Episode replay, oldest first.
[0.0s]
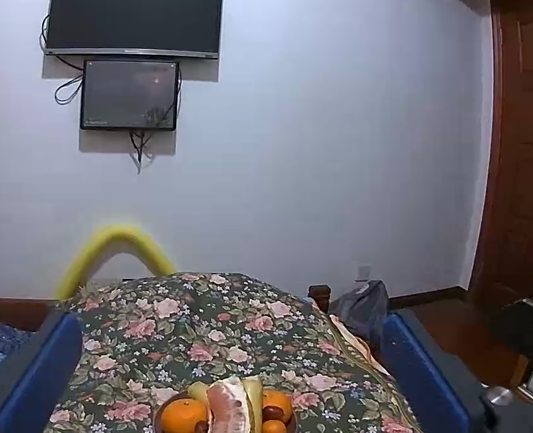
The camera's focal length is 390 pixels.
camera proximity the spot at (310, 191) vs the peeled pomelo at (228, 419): The peeled pomelo at (228, 419)
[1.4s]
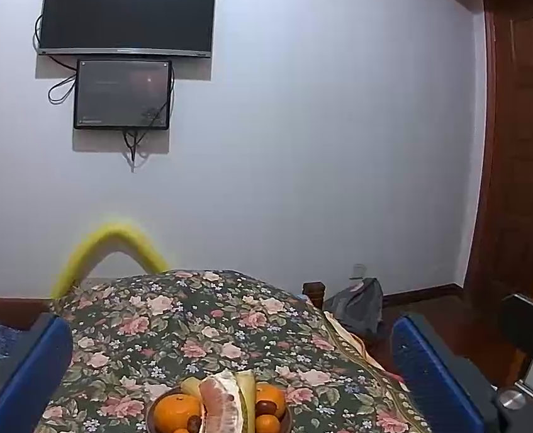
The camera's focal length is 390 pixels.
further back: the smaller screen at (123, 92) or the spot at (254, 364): The smaller screen at (123, 92)
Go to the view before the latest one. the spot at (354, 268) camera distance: 6.8 feet
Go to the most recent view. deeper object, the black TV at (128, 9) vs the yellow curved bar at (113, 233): The yellow curved bar
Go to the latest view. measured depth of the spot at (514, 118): 6.2 feet
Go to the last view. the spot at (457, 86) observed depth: 6.9 feet
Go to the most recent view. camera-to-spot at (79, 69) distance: 4.4 feet
